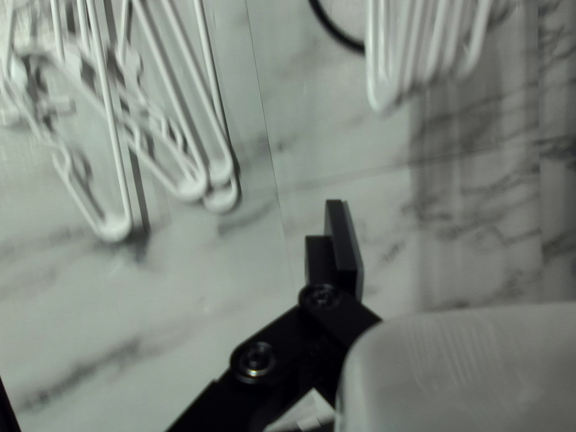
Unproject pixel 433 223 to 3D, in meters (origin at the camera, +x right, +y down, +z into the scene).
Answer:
(0.138, 0.007, 0.404)

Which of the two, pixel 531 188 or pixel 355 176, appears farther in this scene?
pixel 531 188

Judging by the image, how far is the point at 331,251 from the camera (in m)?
0.118

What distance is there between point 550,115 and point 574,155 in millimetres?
55

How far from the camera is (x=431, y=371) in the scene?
0.067 m

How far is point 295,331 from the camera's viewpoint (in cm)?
10.0

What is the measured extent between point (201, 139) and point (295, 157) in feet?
0.256

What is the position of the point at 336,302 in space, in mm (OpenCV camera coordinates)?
(12, 21, 101)

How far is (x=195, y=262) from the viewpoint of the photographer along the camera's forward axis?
0.355 meters

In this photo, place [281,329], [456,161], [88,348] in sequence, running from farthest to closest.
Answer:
[456,161]
[88,348]
[281,329]

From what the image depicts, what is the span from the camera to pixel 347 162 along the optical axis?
0.368 m

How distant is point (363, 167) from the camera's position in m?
0.373

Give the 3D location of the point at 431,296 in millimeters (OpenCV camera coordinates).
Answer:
(141, 79, 417)

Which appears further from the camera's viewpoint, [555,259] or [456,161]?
[555,259]

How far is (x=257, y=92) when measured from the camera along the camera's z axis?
338 mm

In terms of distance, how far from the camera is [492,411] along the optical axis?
0.060 metres

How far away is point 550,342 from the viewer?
2.75 inches

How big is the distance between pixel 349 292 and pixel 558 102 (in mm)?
431

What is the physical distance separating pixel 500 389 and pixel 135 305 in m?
0.333

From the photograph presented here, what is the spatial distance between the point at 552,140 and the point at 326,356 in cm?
43.5

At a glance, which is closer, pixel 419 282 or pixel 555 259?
pixel 419 282

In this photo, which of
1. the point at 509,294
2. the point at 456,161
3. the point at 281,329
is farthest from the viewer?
the point at 509,294

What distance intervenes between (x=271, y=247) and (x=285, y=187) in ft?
0.175
